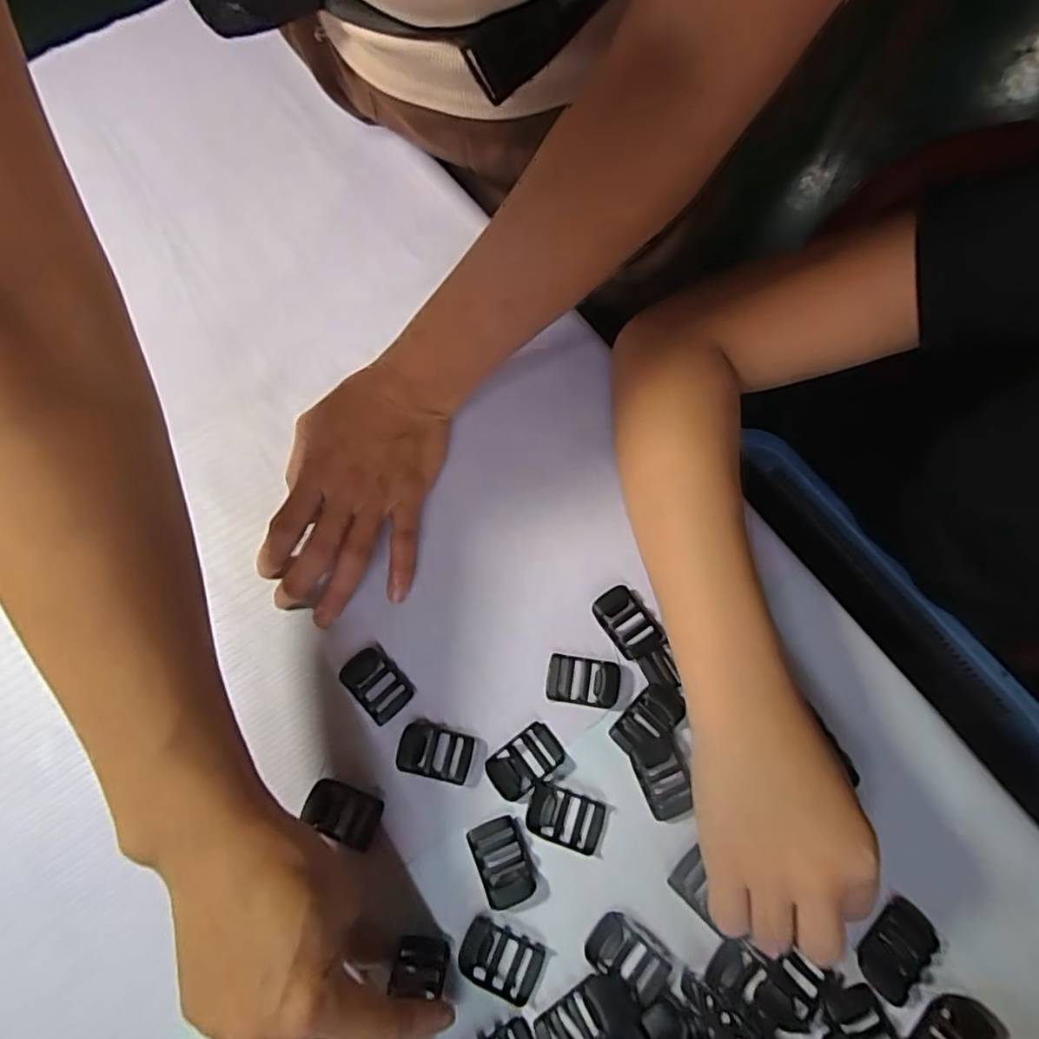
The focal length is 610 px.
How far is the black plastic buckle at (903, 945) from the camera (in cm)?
29.4
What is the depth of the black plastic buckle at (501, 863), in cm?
30.5
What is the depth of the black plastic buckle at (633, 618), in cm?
34.2
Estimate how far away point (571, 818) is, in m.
0.31
